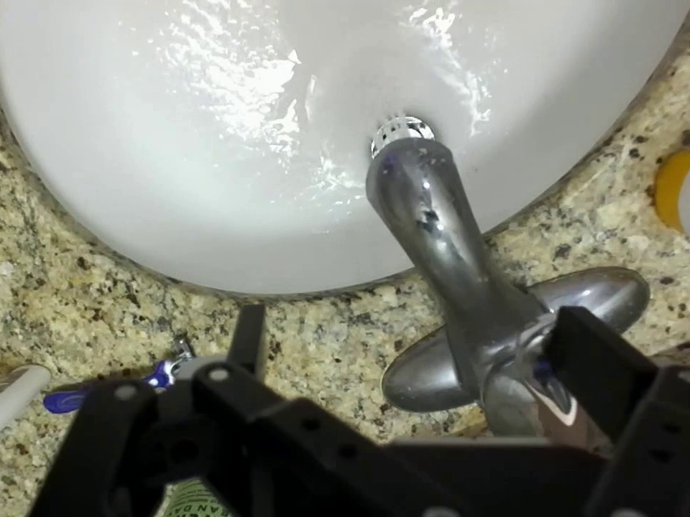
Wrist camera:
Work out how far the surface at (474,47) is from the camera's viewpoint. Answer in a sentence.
Along the camera's viewing axis, the surface at (474,47) is 0.279 metres out.
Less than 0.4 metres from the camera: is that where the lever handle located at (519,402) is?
yes
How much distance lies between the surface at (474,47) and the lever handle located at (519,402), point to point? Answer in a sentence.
A straight line from the surface at (474,47) to the lever handle located at (519,402) would be 0.179 metres long.
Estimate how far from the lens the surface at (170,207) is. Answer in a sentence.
The picture puts the surface at (170,207) at a depth of 0.325 metres.
